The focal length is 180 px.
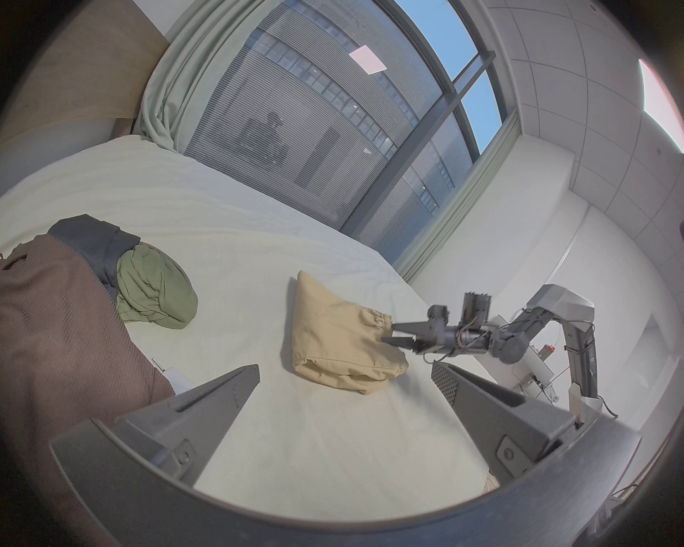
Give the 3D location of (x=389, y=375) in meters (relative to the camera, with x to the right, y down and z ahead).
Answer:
(0.090, 0.189, 0.314)

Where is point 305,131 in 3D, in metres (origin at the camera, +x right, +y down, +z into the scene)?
(-0.228, -0.893, 0.965)

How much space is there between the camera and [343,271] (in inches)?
27.87

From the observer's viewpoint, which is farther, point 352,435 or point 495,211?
point 495,211

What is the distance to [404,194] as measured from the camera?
5.057 feet

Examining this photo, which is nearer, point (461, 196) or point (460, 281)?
point (461, 196)

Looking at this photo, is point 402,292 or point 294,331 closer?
point 294,331

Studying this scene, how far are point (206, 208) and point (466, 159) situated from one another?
2455 mm

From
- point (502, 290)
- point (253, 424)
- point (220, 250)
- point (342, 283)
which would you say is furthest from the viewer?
point (502, 290)

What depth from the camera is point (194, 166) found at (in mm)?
607

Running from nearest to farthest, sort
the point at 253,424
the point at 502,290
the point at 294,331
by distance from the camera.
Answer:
the point at 253,424, the point at 294,331, the point at 502,290

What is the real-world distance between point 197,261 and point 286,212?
0.721m

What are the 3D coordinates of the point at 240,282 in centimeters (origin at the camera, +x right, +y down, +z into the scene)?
(-19.0, 1.4, 32.2)

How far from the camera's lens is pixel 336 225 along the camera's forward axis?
5.145 ft

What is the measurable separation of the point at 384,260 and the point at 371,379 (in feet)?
4.434

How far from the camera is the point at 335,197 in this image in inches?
54.79

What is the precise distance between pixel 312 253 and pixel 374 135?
3.729ft

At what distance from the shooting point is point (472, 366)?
766 millimetres

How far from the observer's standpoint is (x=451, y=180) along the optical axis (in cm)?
172.2

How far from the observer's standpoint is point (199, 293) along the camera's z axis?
0.243 meters

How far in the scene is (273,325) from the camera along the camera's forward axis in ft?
0.973

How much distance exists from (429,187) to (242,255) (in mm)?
1853

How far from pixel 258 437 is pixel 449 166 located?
7.472ft
